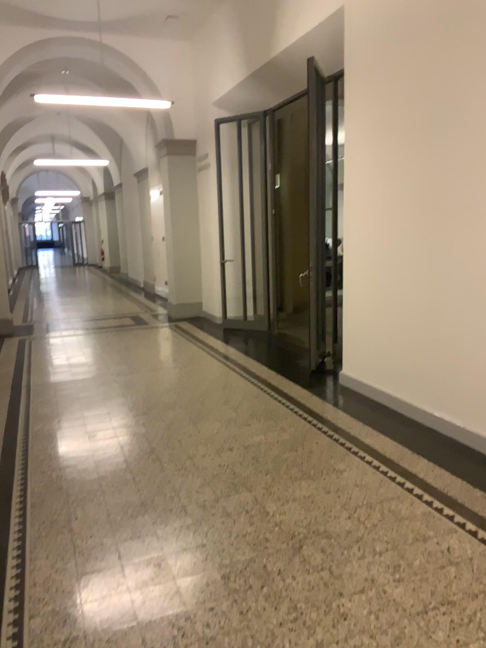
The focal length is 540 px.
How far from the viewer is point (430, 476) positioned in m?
3.24

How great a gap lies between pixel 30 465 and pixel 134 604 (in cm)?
166

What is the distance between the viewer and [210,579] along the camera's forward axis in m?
2.35

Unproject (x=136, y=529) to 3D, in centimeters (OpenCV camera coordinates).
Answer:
(-54, 109, 276)

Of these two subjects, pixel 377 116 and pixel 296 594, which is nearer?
pixel 296 594

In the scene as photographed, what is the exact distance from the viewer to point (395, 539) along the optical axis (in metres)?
2.62

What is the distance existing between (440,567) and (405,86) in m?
3.27

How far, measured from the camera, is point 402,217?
4.17 m

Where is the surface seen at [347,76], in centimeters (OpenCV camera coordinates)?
(92, -211, 472)

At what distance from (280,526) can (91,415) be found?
2.22 m

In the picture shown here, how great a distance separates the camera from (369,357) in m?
4.82

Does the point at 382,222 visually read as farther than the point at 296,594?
Yes

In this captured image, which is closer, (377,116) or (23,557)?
(23,557)

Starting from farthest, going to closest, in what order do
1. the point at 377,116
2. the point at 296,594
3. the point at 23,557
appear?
1. the point at 377,116
2. the point at 23,557
3. the point at 296,594

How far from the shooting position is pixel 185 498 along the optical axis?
10.0 ft

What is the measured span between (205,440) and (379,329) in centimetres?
181

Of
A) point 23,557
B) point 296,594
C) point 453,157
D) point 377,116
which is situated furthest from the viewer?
point 377,116

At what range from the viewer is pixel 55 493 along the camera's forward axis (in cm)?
316

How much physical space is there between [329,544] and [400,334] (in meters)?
2.16

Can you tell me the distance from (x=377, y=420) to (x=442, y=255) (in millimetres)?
1354

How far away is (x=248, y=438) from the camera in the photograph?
12.8ft

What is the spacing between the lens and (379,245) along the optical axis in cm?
451

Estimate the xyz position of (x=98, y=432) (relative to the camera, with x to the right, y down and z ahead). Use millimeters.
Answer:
(-1080, 874, 4051)
